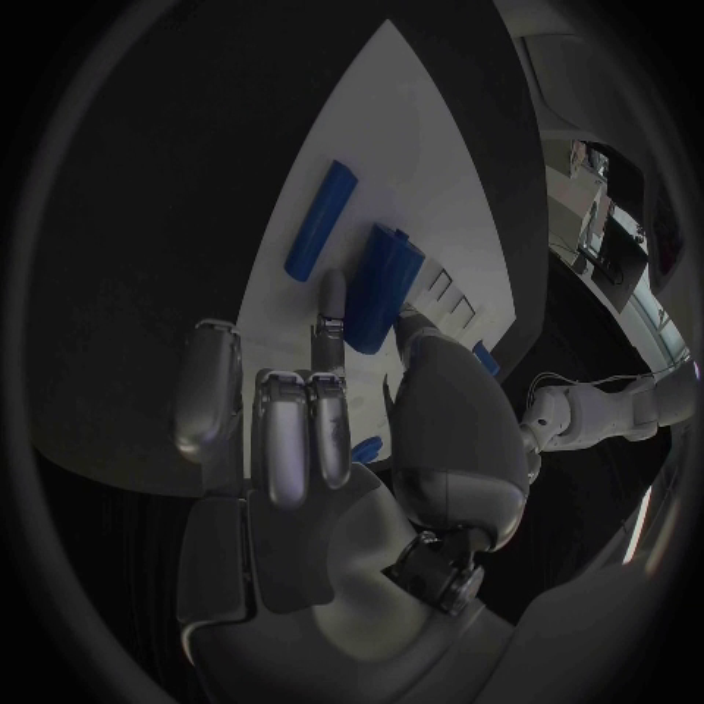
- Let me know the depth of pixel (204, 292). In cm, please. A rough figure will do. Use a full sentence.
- Pixel (204, 292) sits 10 centimeters from the camera.
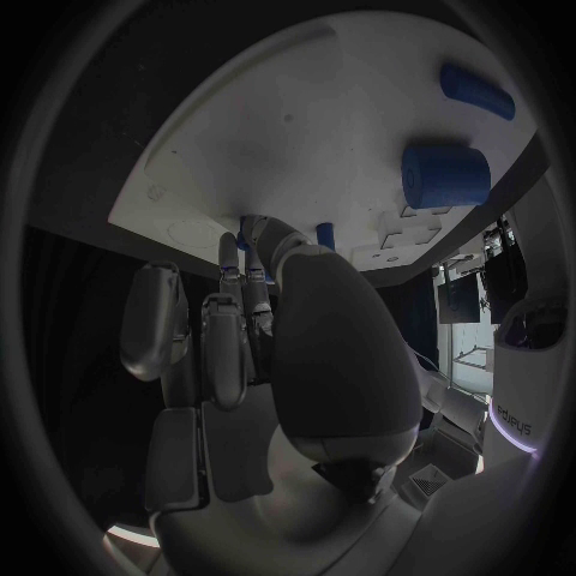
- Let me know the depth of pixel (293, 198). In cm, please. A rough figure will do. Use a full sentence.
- Pixel (293, 198) sits 11 centimeters from the camera.
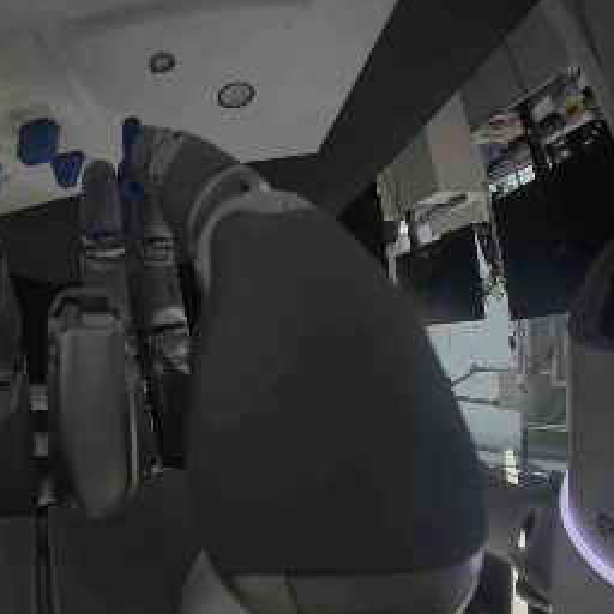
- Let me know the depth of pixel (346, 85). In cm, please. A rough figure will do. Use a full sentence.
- Pixel (346, 85) sits 20 centimeters from the camera.
